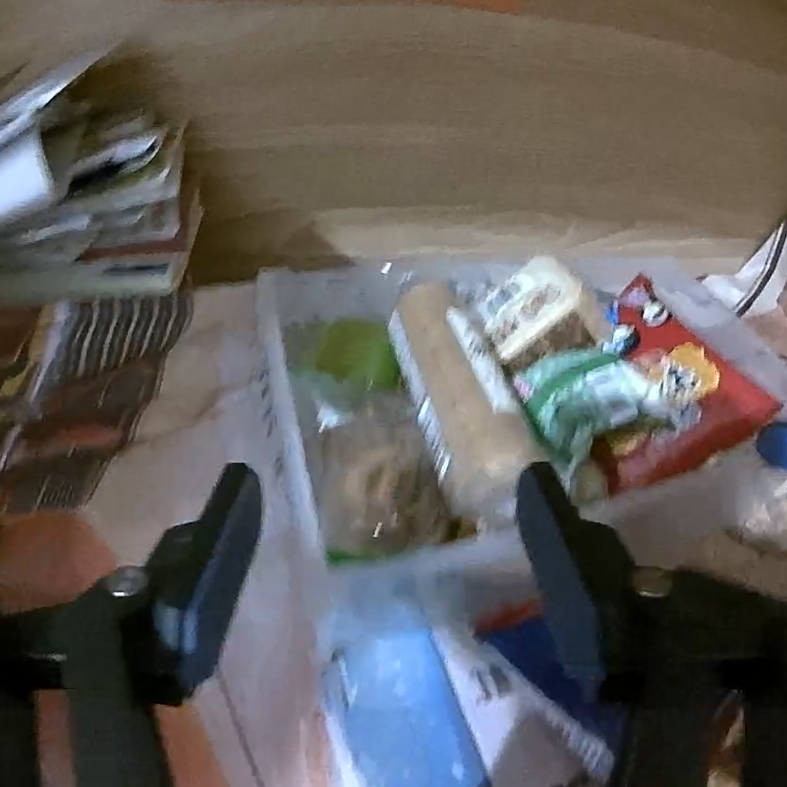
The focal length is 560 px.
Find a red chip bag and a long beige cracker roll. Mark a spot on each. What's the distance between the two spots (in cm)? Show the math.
Red chip bag: pixel (723, 407), depth ≈ 21.3 cm
Long beige cracker roll: pixel (468, 411), depth ≈ 19.1 cm
Gap in the image plane ≈ 12.1 cm
Depth gap = 21.3 - 19.1 = 2.2 cm
Distance = √(gap in the image plane² + depth gap²) = √(12.1² + 2.2²) = 12.3 cm
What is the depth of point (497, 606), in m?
0.19
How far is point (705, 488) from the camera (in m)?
0.18
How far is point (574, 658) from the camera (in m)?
0.07
